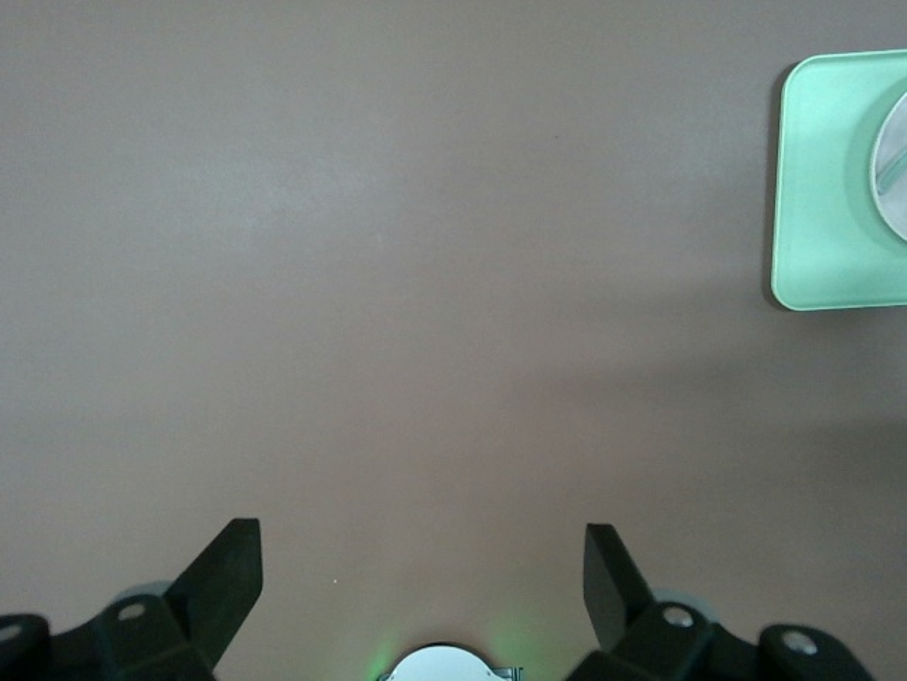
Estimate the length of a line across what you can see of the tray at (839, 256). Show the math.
True size ≈ 26.8 cm
Opposite edges: (838, 54), (838, 307)
Size in the image = 307 − 54 = 253 px
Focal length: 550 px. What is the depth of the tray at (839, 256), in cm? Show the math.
Depth = focal length × true size ÷ size in the image = 550 × 26.8 ÷ 253 = 58.3 cm
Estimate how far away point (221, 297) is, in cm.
62.9
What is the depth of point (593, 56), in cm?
57.4
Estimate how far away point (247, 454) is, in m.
0.667
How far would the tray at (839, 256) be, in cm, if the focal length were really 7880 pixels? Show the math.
Depth = focal length × true size ÷ size in the image = 7880 × 26.8 ÷ 253 = 834.7 cm
